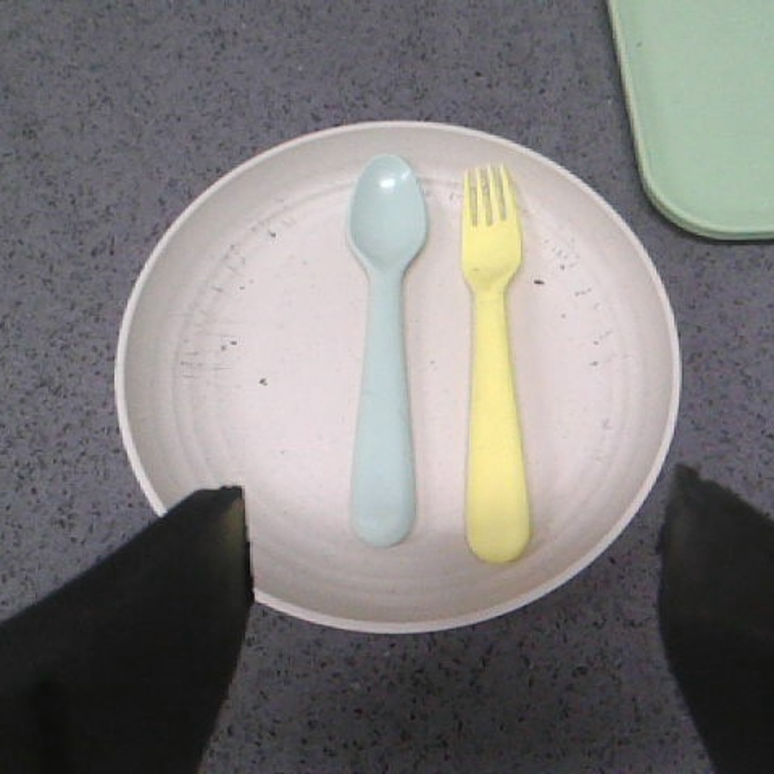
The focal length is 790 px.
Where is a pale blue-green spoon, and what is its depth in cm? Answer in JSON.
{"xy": [386, 347], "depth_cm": 30.1}
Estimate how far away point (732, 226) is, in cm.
32.7
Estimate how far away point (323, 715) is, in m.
0.25
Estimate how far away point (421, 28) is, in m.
0.39
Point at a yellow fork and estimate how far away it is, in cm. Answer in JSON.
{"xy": [492, 363], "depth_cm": 29.5}
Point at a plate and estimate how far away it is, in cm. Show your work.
Location: (242, 357)
Edge pixels: (197, 199), (605, 549)
Size in the image = √((605 − 197)² + (549 − 199)²) = 538 px
Actual size ≈ 19.5 cm
Distance from the camera = focal length × actual size ÷ size in the image = 790 × 19.5 ÷ 538 = 28.6 cm
